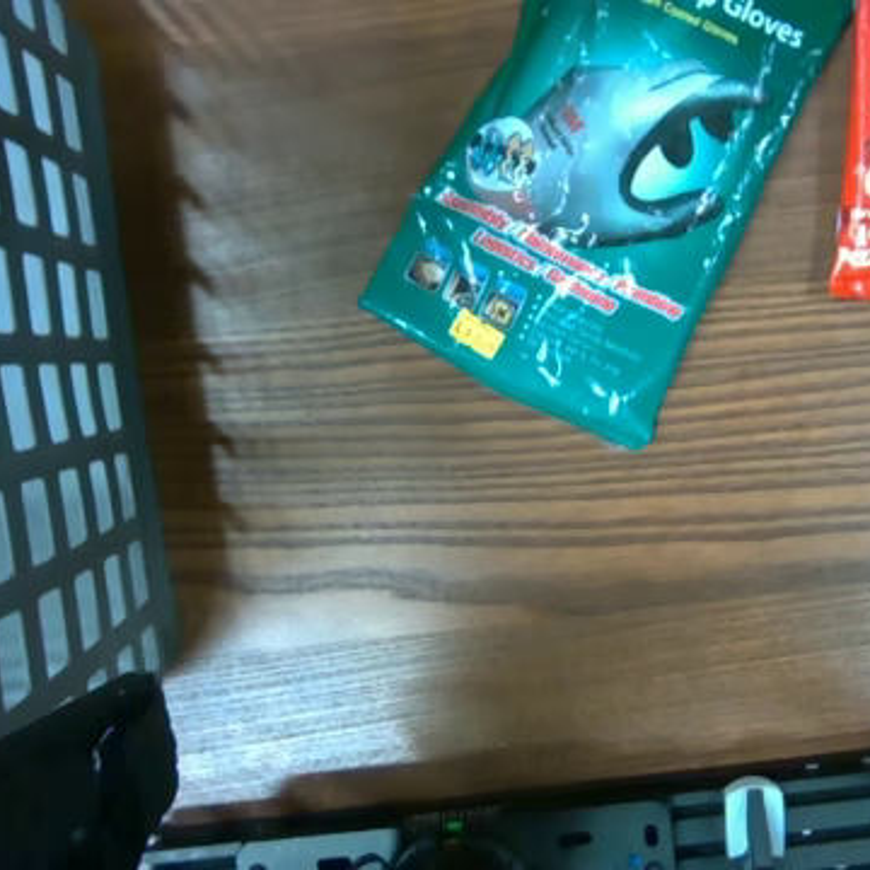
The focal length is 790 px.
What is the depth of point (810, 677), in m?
0.373
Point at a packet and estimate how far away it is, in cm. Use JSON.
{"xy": [554, 264], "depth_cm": 33.5}
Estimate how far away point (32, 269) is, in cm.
25.6
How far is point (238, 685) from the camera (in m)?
0.371
